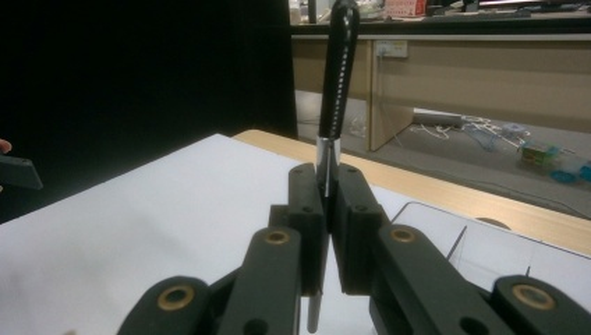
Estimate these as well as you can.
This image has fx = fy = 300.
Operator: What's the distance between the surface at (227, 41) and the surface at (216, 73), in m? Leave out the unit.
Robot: 0.148
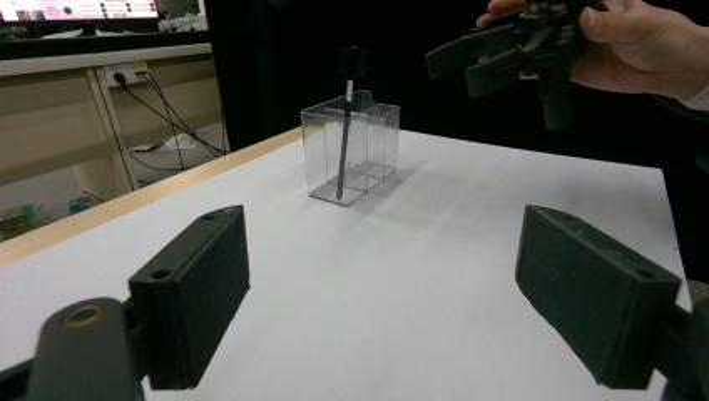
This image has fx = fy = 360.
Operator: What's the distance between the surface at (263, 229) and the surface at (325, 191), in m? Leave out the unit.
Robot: 0.088
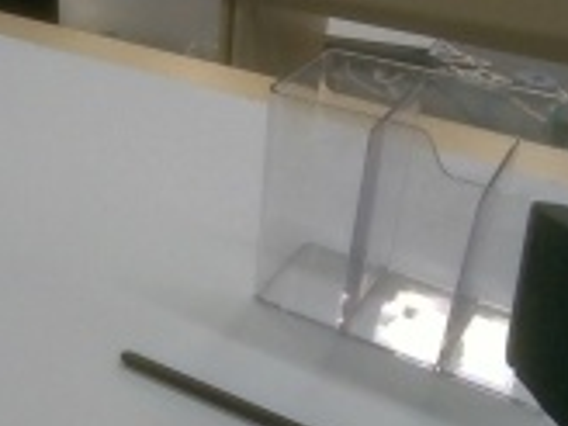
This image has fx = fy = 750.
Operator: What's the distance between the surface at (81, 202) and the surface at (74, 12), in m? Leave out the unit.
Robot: 2.496
